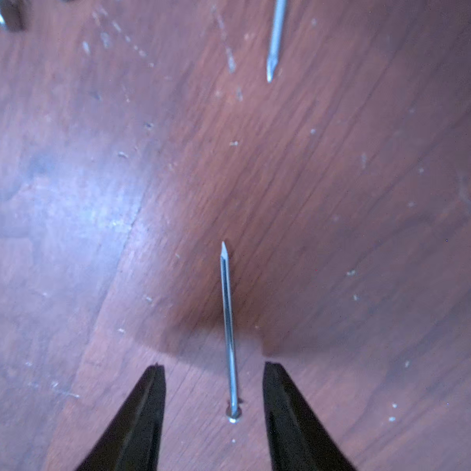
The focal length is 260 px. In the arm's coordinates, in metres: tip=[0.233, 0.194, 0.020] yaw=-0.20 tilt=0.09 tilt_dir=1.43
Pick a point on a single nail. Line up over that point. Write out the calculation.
Single nail: at (229, 326)
Where the gripper would land: (218, 356)
Gap right in the image: about 0.004 m
Gap up in the image: about 0.015 m
Image right, in the arm's axes = (cos(yaw), sin(yaw)) = (cos(-0.20), sin(-0.20)) = (0.980, -0.199)
Image up, in the arm's axes = (-sin(yaw), cos(yaw)) = (0.199, 0.980)
Move = gap right * image right + gap up * image up = 0.004 * (0.980, -0.199) + 0.015 * (0.199, 0.980) = (0.007, 0.014) m
Target = tip + move = (0.233, 0.194) + (0.007, 0.014) = (0.240, 0.208) m
Length of the move = sqrt(0.007^2 + 0.014^2) = 0.016 m
Lined up before moving (within 0.02 m)? 0.016 < 0.02, so yes
